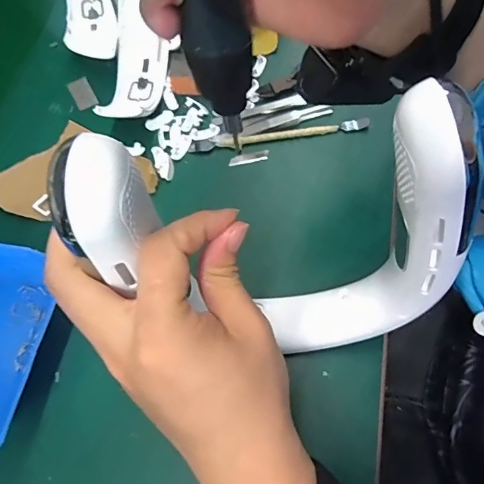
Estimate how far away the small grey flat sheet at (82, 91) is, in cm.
44.1
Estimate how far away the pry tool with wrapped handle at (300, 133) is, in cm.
41.9
